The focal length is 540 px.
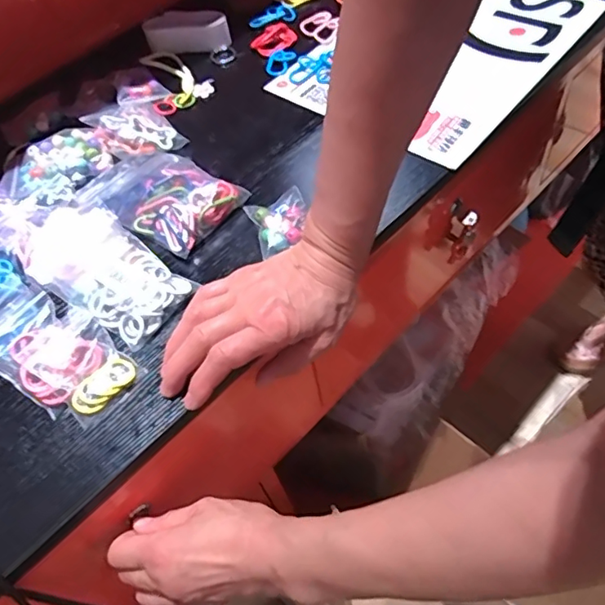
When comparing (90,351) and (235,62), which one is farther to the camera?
(235,62)

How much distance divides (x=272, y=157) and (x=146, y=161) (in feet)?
0.421

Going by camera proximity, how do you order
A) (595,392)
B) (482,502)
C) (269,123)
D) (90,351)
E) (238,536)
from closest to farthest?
(482,502), (238,536), (90,351), (269,123), (595,392)

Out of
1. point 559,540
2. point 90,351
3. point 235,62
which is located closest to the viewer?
point 559,540

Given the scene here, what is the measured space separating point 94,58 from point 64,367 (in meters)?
0.470

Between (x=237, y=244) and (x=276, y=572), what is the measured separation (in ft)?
0.880

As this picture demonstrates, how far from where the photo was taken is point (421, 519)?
0.972 ft

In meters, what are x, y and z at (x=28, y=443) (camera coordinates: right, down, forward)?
(-0.198, 0.102, 0.389)

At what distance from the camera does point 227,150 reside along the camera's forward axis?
0.550 metres

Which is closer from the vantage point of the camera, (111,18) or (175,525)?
(175,525)

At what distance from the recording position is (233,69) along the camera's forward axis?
0.638m

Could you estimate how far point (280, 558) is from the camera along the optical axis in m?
0.334

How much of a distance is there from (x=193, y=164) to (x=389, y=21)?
0.287 m

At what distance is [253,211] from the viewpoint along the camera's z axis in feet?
1.585

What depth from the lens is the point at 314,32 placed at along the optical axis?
64.3 centimetres

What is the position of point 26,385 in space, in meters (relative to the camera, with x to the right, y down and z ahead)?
(-0.203, 0.062, 0.399)

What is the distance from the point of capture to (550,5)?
2.033 feet

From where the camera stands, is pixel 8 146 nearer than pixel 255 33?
Yes

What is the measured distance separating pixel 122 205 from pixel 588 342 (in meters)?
1.024

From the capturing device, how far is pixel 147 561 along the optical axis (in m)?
0.353

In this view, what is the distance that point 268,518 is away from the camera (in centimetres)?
36.0

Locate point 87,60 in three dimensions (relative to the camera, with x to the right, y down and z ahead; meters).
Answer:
(-0.269, -0.302, 0.693)

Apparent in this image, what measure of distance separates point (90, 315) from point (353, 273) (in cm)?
20.9
